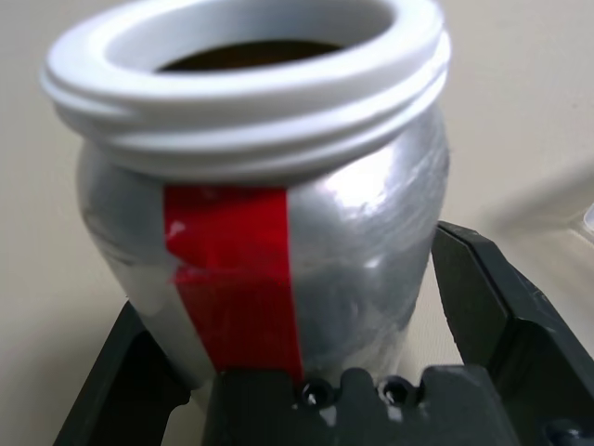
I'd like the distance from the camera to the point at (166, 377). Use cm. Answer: 8.6
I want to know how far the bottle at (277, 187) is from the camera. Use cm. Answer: 5.4
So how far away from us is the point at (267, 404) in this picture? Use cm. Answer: 6.0
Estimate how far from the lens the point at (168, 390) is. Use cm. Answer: 8.6
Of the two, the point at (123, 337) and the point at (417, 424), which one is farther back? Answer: point at (123, 337)
